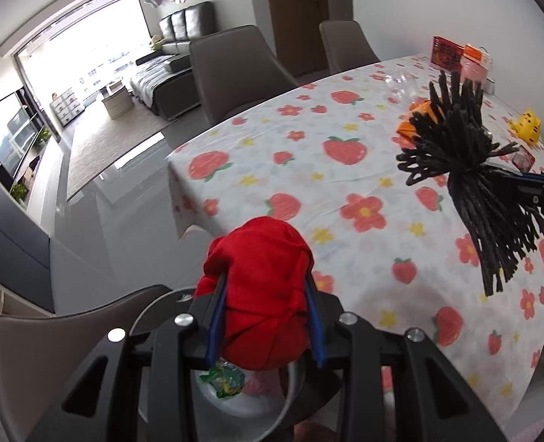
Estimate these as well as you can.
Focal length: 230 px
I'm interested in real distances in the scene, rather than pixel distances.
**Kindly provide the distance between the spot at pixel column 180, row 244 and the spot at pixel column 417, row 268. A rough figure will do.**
1188 millimetres

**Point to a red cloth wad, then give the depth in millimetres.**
column 261, row 294, 96 millimetres

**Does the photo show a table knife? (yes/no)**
no

